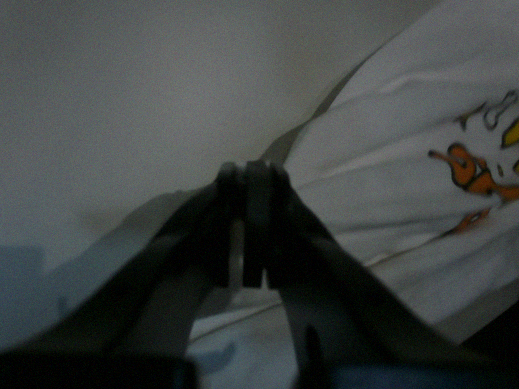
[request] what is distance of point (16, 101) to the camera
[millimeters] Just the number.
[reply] 124
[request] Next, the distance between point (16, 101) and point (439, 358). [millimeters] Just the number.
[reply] 169
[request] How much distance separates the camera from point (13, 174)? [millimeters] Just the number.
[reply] 126
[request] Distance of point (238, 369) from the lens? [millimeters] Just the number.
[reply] 177
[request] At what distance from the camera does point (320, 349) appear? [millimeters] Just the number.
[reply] 73
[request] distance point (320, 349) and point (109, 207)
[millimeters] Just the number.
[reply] 118
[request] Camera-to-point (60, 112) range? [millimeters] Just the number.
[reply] 131
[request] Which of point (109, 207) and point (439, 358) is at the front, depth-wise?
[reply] point (439, 358)
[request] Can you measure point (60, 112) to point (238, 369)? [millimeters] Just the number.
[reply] 171
